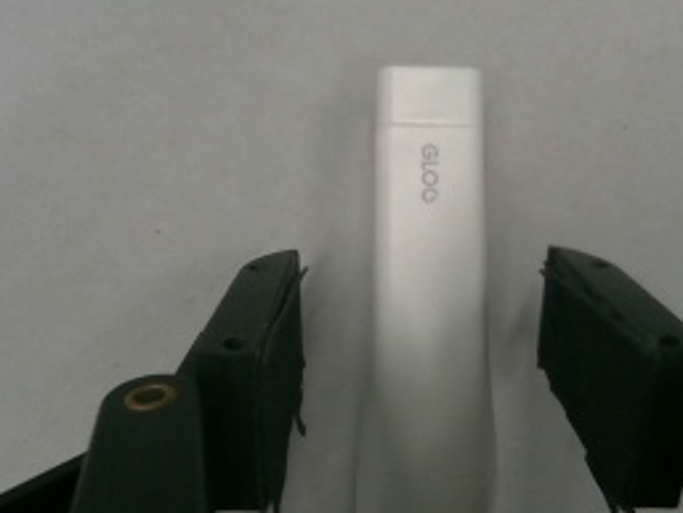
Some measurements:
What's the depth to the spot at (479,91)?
10.5 cm
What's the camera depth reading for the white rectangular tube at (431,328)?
9.7 cm
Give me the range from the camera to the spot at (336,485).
11.3 cm
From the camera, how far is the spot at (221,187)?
12.3 cm
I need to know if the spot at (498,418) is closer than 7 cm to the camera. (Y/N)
N
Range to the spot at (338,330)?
11.8 cm
